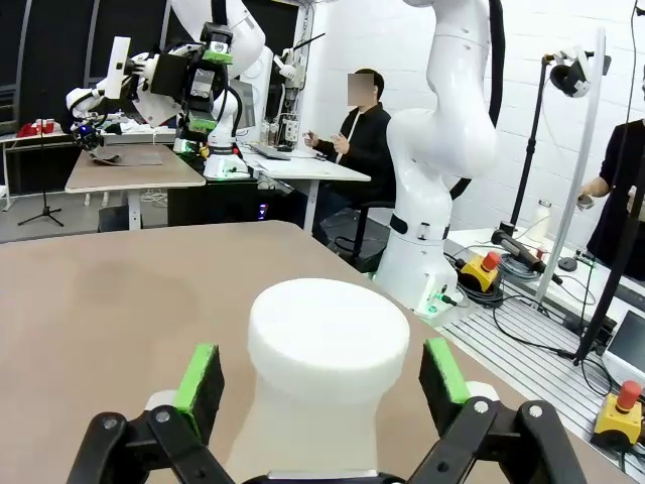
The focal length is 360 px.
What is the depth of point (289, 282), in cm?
12.9
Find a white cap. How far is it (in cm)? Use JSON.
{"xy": [328, 340], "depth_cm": 10.2}
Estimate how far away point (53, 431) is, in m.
0.20
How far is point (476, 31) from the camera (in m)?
0.51
